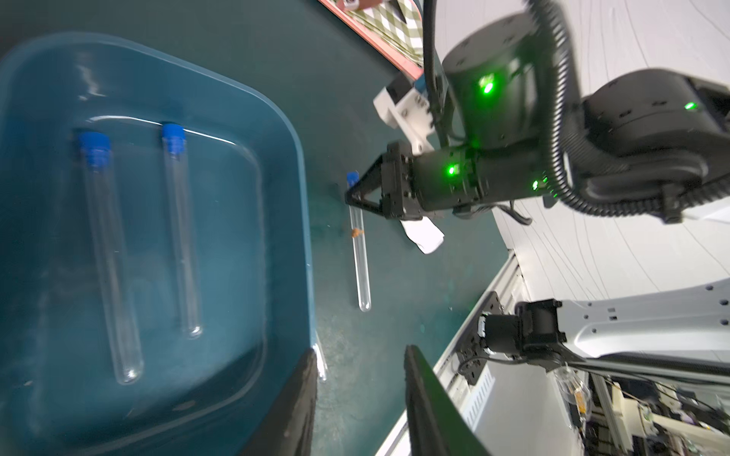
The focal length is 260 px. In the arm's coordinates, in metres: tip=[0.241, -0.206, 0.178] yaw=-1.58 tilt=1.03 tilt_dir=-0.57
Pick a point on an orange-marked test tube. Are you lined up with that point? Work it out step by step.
Orange-marked test tube: at (361, 253)
Where the gripper would land if lowered straight down: (228, 339)
Error right in the image ~ 0.145 m
Error up in the image ~ 0.089 m
Image right, in the arm's axes = (cos(yaw), sin(yaw)) = (cos(-1.58), sin(-1.58)) = (-0.009, -1.000)
Image up, in the arm's axes = (-sin(yaw), cos(yaw)) = (1.000, -0.009)
Move = error right * image right + error up * image up = 0.145 * (-0.009, -1.000) + 0.089 * (1.000, -0.009) = (0.088, -0.146) m
Goal = tip + move = (0.241, -0.206) + (0.088, -0.146) = (0.329, -0.352) m
Distance to move = sqrt(0.088**2 + (-0.146)**2) = 0.170 m
Lined up (within 0.02 m)? 0.170 >= 0.02, so no
